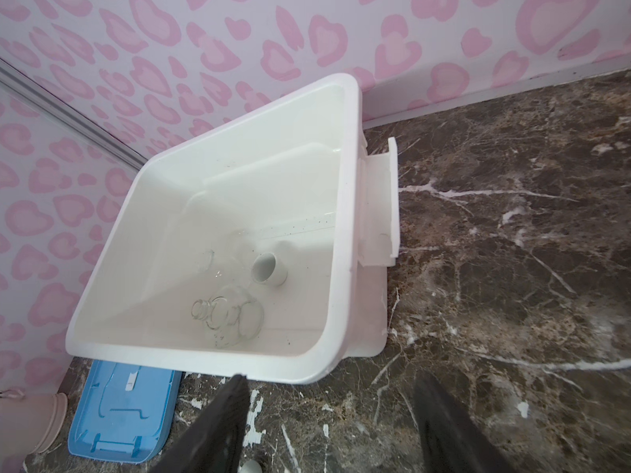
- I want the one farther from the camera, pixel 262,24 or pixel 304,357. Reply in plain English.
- The more distant is pixel 262,24.
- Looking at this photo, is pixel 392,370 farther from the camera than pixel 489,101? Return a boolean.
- false
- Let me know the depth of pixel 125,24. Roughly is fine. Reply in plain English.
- Depth: 43 centimetres.
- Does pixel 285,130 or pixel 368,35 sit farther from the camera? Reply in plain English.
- Probably pixel 368,35.
